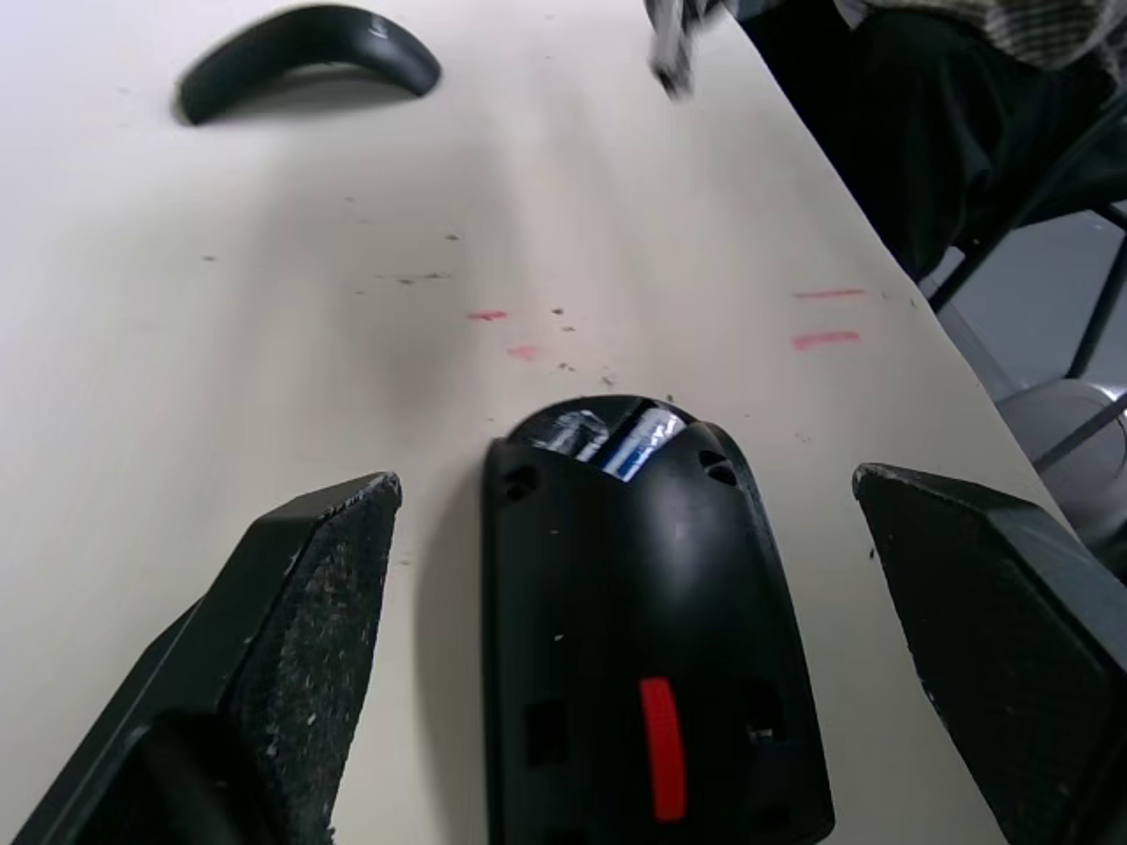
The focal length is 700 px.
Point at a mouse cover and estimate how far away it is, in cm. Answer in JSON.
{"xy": [309, 55], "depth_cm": 29.0}
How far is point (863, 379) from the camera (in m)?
0.186
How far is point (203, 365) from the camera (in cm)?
19.3
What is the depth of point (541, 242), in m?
0.228
